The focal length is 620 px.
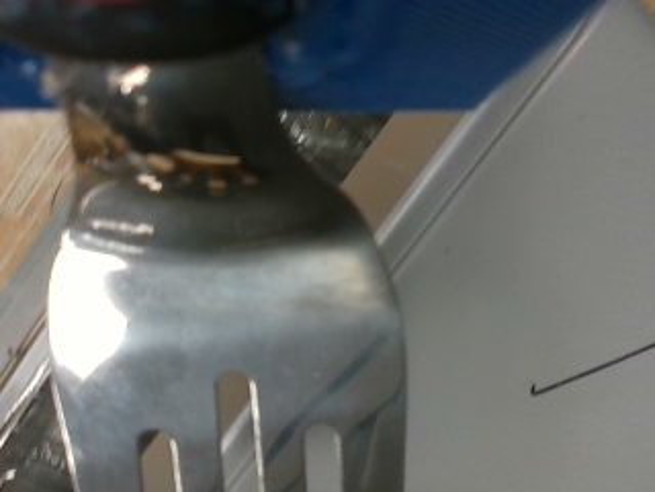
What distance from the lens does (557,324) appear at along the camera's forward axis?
0.175 metres

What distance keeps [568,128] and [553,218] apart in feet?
0.076

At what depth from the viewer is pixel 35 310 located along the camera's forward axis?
31.3 cm

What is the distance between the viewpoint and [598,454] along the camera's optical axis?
0.648 feet

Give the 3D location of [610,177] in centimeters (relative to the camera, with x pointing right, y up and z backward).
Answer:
(7.0, 1.7, -16.2)

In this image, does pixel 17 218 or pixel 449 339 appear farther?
pixel 17 218

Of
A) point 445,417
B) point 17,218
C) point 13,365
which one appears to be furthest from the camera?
point 17,218

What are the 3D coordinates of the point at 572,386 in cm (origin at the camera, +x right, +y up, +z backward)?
(6.9, -4.2, -18.4)

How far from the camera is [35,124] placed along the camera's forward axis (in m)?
0.348

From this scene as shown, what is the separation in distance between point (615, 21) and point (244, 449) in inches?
5.43

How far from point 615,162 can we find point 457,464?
0.094m

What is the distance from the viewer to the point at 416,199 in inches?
5.98

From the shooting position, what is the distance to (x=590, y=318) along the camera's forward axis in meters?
0.177

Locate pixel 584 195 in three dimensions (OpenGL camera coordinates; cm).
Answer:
(6.3, 1.2, -16.2)

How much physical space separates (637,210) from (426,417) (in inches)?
3.12

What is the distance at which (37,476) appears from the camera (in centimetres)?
33.1

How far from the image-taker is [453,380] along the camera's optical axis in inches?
6.76

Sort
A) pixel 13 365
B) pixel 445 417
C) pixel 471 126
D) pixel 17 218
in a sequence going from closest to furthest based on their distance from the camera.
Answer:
pixel 471 126, pixel 445 417, pixel 13 365, pixel 17 218

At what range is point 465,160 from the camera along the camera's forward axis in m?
0.151

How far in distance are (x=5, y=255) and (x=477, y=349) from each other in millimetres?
307

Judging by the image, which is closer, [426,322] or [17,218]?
[426,322]

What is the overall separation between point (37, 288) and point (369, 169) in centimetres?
22.2

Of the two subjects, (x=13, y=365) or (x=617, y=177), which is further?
(x=13, y=365)
